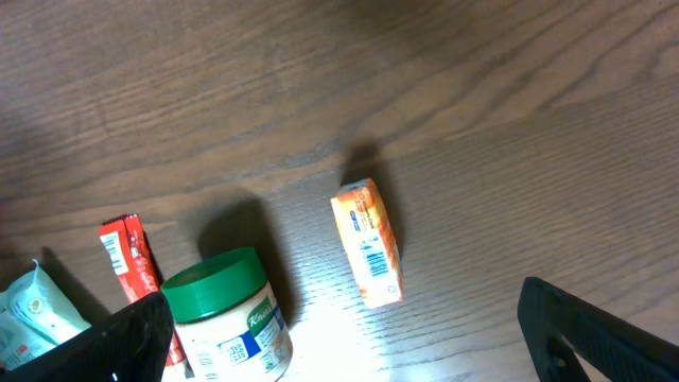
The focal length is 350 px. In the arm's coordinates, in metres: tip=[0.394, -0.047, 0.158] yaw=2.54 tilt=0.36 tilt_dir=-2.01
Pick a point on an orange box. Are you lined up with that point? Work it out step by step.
Orange box: at (364, 227)
Where the gripper would land: (348, 233)
Error right in the picture ≈ 0.009 m
Error up in the picture ≈ 0.004 m
Picture right, in the arm's axes = (cos(yaw), sin(yaw)) = (cos(2.54), sin(2.54)) = (-0.824, 0.566)
Picture up, in the arm's axes = (-sin(yaw), cos(yaw)) = (-0.566, -0.824)
Move = error right × picture right + error up × picture up = 0.009 × (-0.824, 0.566) + 0.004 × (-0.566, -0.824) = (-0.010, 0.002) m
Target = tip + move = (0.394, -0.047) + (-0.010, 0.002) = (0.384, -0.045) m
Length of the move = √((-0.010)² + 0.002²) = 0.010 m
Lined up (within 0.02 m)? 0.010 < 0.02, so yes
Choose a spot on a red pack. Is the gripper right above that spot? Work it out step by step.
Red pack: at (121, 231)
Where the gripper would land: (348, 233)
Error right in the picture ≈ -0.180 m
Error up in the picture ≈ -0.012 m
Picture right, in the arm's axes = (cos(yaw), sin(yaw)) = (cos(2.54), sin(2.54)) = (-0.824, 0.566)
Picture up, in the arm's axes = (-sin(yaw), cos(yaw)) = (-0.566, -0.824)
Move = error right × picture right + error up × picture up = -0.180 × (-0.824, 0.566) + (-0.012) × (-0.566, -0.824) = (0.155, -0.092) m
Target = tip + move = (0.394, -0.047) + (0.155, -0.092) = (0.549, -0.139) m
Length of the move = √(0.155² + (-0.092)²) = 0.180 m
Lined up (within 0.02 m)? 0.180 ≥ 0.02, so no
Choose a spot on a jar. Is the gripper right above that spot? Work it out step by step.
Jar: at (229, 324)
Where the gripper would land: (348, 233)
Error right in the picture ≈ -0.072 m
Error up in the picture ≈ -0.056 m
Picture right, in the arm's axes = (cos(yaw), sin(yaw)) = (cos(2.54), sin(2.54)) = (-0.824, 0.566)
Picture up, in the arm's axes = (-sin(yaw), cos(yaw)) = (-0.566, -0.824)
Move = error right × picture right + error up × picture up = -0.072 × (-0.824, 0.566) + (-0.056) × (-0.566, -0.824) = (0.091, 0.005) m
Target = tip + move = (0.394, -0.047) + (0.091, 0.005) = (0.485, -0.042) m
Length of the move = √(0.091² + 0.005²) = 0.091 m
Lined up (within 0.02 m)? 0.091 ≥ 0.02, so no
